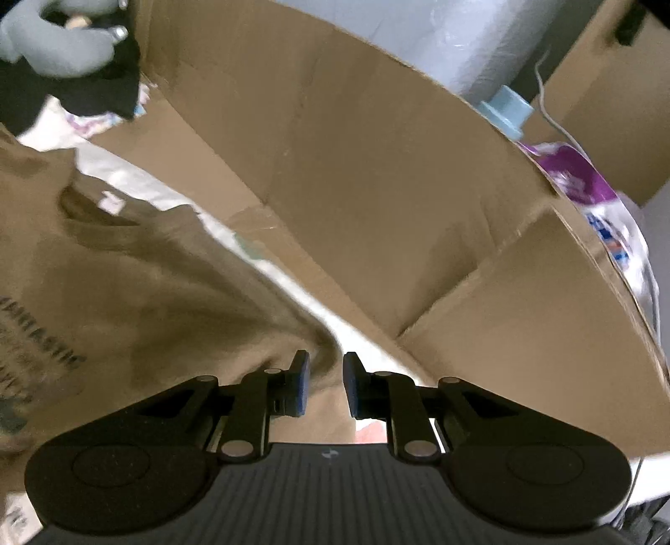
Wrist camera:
pixel [304, 58] camera depth ... 8 in
pixel [480, 141] camera distance ... 6 in
point-to-point distance pixel [480, 141]–pixel [493, 356] ... 6 in
